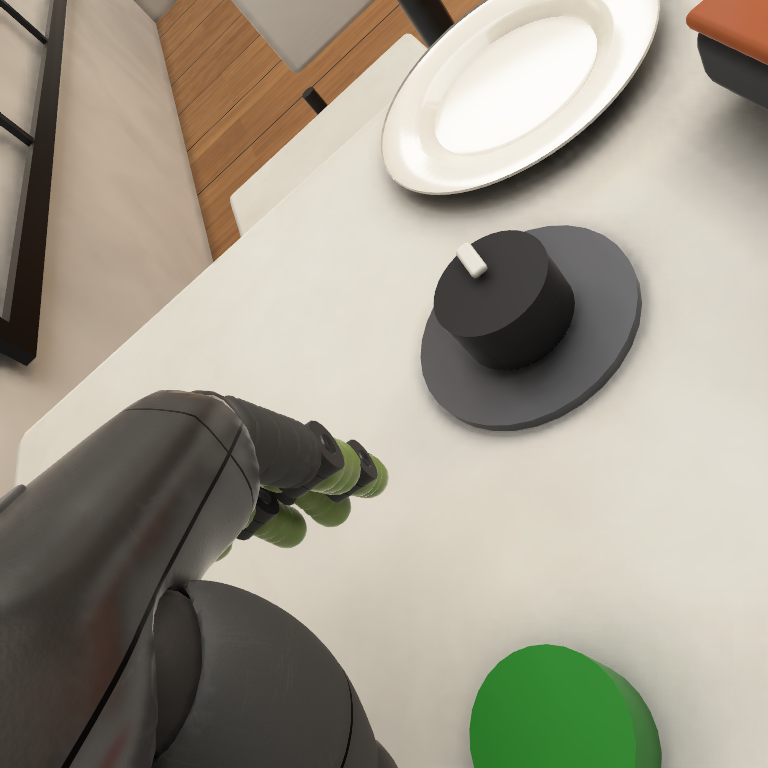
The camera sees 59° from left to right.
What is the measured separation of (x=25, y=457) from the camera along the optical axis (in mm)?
571

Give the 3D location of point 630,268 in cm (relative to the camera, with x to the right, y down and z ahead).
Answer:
(10.8, -5.1, 29.6)

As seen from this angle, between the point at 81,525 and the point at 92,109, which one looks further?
the point at 92,109

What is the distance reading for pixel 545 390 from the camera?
292mm

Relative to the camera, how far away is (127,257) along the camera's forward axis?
5.559 ft

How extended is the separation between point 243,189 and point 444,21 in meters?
0.49

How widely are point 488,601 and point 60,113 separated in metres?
2.12

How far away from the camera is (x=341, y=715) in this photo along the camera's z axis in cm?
10.2

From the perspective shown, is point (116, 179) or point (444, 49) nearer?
point (444, 49)

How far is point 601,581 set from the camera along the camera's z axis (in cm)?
24.6

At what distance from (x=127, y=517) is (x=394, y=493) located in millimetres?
232

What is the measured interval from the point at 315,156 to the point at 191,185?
1622 mm

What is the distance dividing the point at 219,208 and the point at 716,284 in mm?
2269

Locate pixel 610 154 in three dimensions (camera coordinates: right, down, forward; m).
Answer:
(0.116, -0.117, 0.344)

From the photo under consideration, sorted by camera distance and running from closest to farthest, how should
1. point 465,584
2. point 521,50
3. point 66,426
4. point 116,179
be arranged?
point 465,584 < point 521,50 < point 66,426 < point 116,179

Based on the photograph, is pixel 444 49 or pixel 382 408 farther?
pixel 444 49

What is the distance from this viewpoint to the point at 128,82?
273.7cm

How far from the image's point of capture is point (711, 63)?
0.950ft

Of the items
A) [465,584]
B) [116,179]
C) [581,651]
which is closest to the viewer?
[581,651]

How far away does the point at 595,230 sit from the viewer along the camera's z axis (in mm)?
326

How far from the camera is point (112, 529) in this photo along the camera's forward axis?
0.303 feet

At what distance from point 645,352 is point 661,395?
22 mm

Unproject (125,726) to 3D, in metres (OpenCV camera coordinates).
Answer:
(-0.029, 0.038, 0.075)
